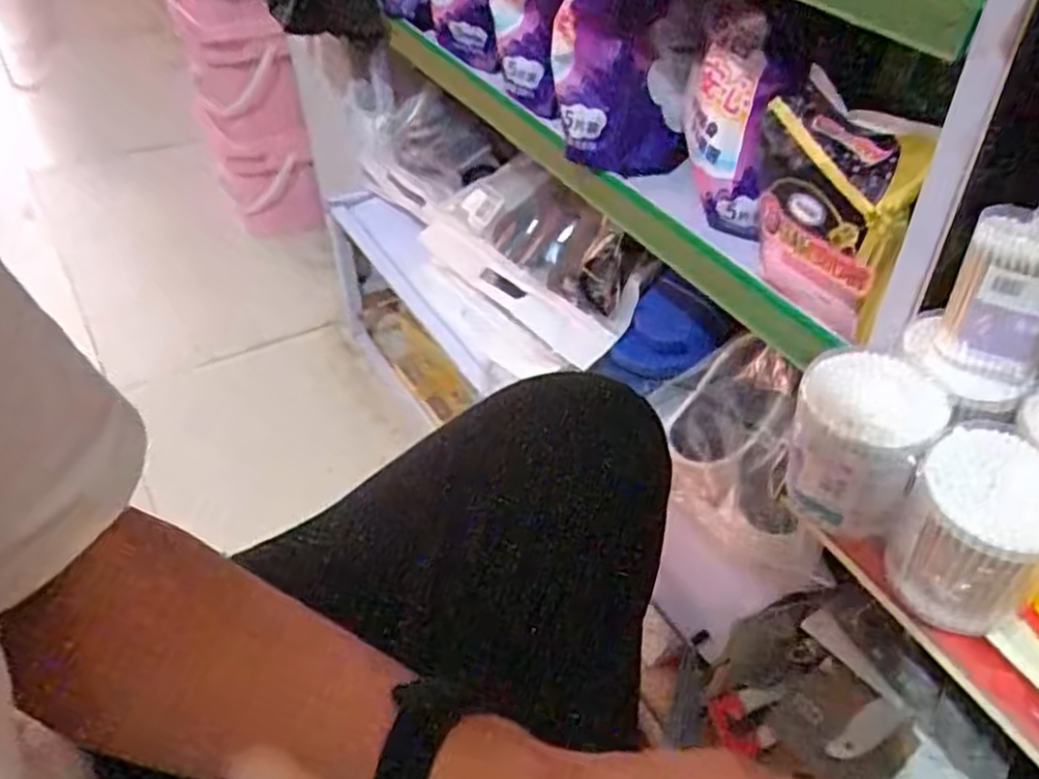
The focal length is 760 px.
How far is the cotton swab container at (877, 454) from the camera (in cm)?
40.1
